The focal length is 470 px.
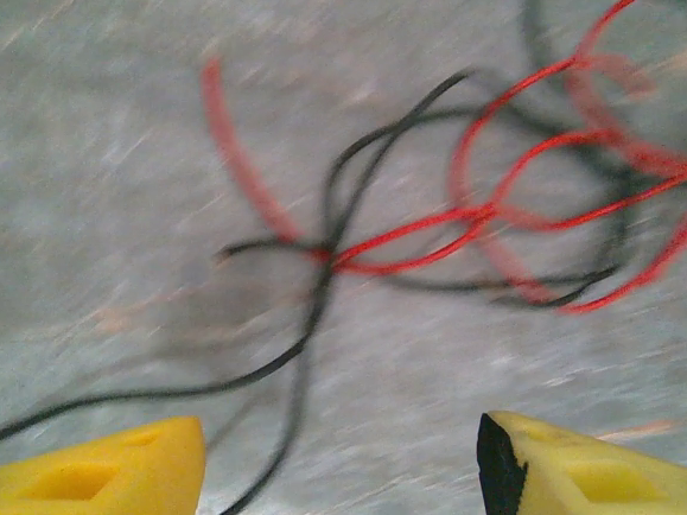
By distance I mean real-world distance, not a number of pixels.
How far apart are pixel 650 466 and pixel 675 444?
183 mm

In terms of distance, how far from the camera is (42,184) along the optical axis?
6.02 inches

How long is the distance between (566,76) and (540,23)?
2.5cm

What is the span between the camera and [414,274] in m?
0.183

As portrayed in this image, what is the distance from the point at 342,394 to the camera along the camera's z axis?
0.174 meters

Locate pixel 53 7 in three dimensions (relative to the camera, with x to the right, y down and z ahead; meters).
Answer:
(-0.098, -0.085, 0.156)

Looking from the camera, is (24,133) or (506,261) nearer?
(24,133)

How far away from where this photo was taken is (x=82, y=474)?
0.234ft

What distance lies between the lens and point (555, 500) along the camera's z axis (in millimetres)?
61

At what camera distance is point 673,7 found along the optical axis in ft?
0.719

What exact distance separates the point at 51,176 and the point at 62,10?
57 mm

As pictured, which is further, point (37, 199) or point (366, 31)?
point (366, 31)

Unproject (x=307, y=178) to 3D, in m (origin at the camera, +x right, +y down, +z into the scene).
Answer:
(-0.013, -0.029, 0.174)

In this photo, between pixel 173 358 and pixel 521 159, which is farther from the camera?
pixel 521 159

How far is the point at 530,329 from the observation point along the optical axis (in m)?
0.194

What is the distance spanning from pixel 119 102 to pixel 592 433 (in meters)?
0.228

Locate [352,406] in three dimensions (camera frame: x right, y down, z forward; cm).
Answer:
(0.4, 5.6, 17.5)

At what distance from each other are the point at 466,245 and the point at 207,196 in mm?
102

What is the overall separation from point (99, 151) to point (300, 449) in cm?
12.7

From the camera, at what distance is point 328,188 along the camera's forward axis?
176 mm

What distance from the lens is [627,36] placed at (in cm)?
21.2
